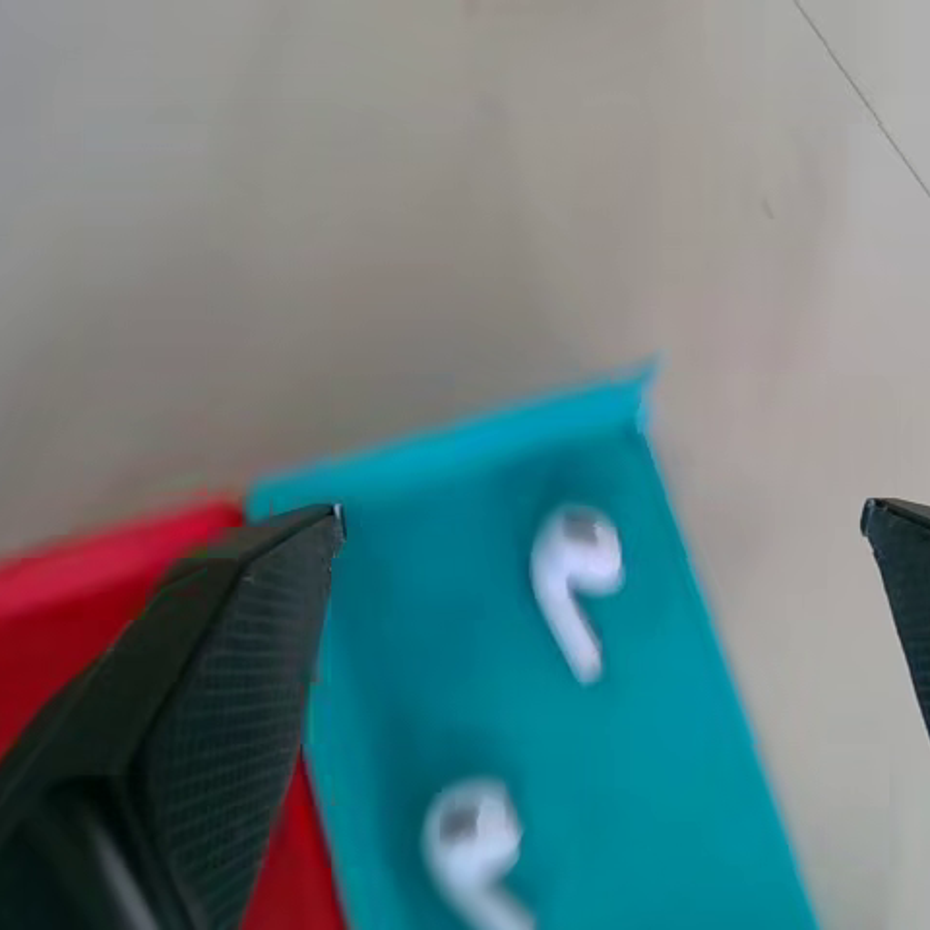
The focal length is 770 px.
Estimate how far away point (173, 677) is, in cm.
6.0
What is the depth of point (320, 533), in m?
0.09
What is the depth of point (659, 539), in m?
0.17
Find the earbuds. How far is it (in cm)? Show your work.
Position in the image: (574, 588)
Endpoints: (576, 504), (576, 677)
Apparent size = 677 - 504 = 173 px
Real size ≈ 3.7 cm
Distance = focal length · real size / apparent size = 770 · 3.7 / 173 = 16.5 cm
